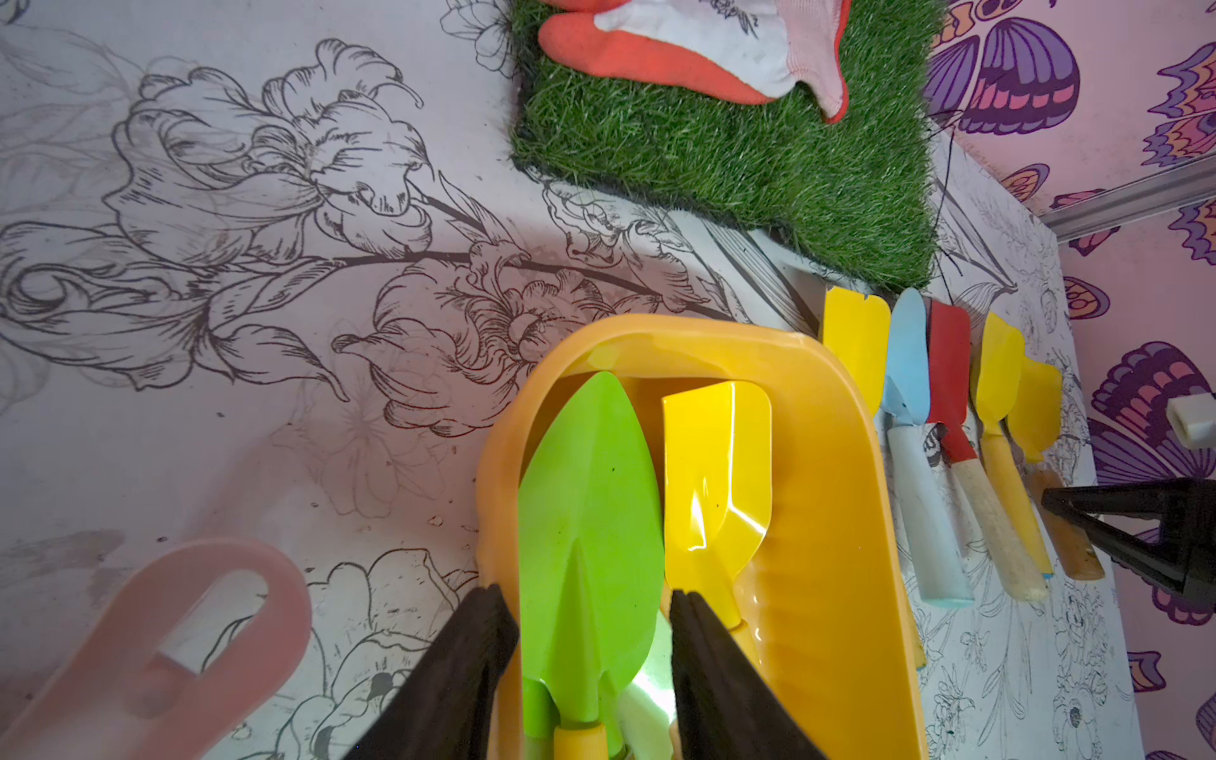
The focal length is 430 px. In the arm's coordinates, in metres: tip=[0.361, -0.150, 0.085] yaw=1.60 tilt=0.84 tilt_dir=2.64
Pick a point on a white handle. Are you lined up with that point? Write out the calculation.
White handle: at (943, 584)
Going straight down, the gripper lands at: (551, 592)
Gap right in the image ~ 0.266 m
Gap up in the image ~ -0.031 m
Image right, in the arm's axes = (cos(yaw), sin(yaw)) = (cos(1.60), sin(1.60)) = (-0.029, 1.000)
Image up, in the arm's axes = (-sin(yaw), cos(yaw)) = (-1.000, -0.029)
Move = gap right * image right + gap up * image up = 0.266 * (-0.029, 1.000) + (-0.031) * (-1.000, -0.029) = (0.023, 0.267) m
Target = tip + move = (0.361, -0.150) + (0.023, 0.267) = (0.384, 0.117) m
Distance to move = sqrt(0.023**2 + 0.267**2) = 0.268 m
Lined up (within 0.02 m)? 0.268 >= 0.02, so no
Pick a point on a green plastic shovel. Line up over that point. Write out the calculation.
Green plastic shovel: at (589, 489)
Going straight down, the gripper lands at: (551, 592)
Gap right in the image ~ 0.011 m
Gap up in the image ~ 0.025 m
Image right, in the arm's axes = (cos(yaw), sin(yaw)) = (cos(1.60), sin(1.60)) = (-0.029, 1.000)
Image up, in the arm's axes = (-sin(yaw), cos(yaw)) = (-1.000, -0.029)
Move = gap right * image right + gap up * image up = 0.011 * (-0.029, 1.000) + 0.025 * (-1.000, -0.029) = (-0.025, 0.010) m
Target = tip + move = (0.361, -0.150) + (-0.025, 0.010) = (0.336, -0.140) m
Distance to move = sqrt((-0.025)**2 + 0.010**2) = 0.027 m
Lined up to begin with (within 0.02 m)? 0.027 >= 0.02, so no
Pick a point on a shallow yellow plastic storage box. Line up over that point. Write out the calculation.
Shallow yellow plastic storage box: at (817, 589)
Going straight down, the gripper lands at: (551, 592)
Gap right in the image ~ 0.122 m
Gap up in the image ~ -0.015 m
Image right, in the arm's axes = (cos(yaw), sin(yaw)) = (cos(1.60), sin(1.60)) = (-0.029, 1.000)
Image up, in the arm's axes = (-sin(yaw), cos(yaw)) = (-1.000, -0.029)
Move = gap right * image right + gap up * image up = 0.122 * (-0.029, 1.000) + (-0.015) * (-1.000, -0.029) = (0.011, 0.122) m
Target = tip + move = (0.361, -0.150) + (0.011, 0.122) = (0.372, -0.028) m
Distance to move = sqrt(0.011**2 + 0.122**2) = 0.122 m
Lined up to begin with (within 0.02 m)? 0.122 >= 0.02, so no
